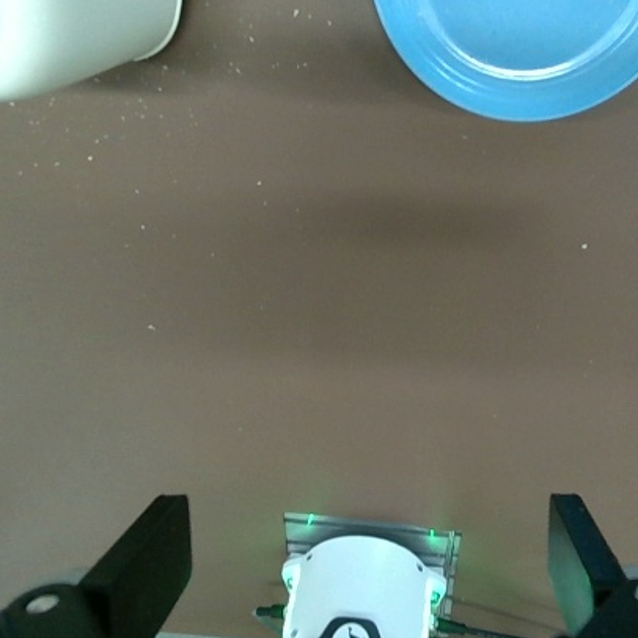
[request] how much to nudge the hand left or right for the blue plate @ (528, 3)
Answer in cm. Answer in a sentence.
[reply] For the fingers to line up with the blue plate @ (528, 3), the hand should shift 8.4 centimeters right.
[request] Forward distance along the gripper's axis, fingertips to the blue plate @ (528, 3)? Answer in cm. Answer in a sentence.
[reply] For the fingertips to be even with the blue plate @ (528, 3), the arm must advance 24.0 centimeters.
